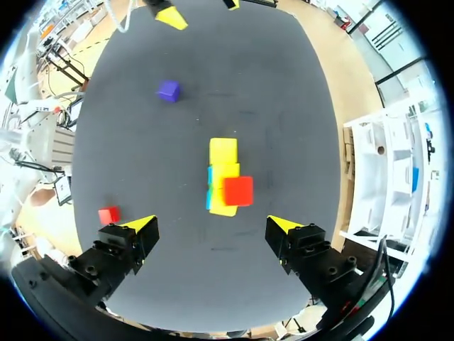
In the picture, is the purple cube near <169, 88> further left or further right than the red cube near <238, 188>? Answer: left
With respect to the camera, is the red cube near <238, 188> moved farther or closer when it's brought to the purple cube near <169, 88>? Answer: farther
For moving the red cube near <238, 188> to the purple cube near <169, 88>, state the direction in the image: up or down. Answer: up
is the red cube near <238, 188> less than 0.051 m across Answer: yes
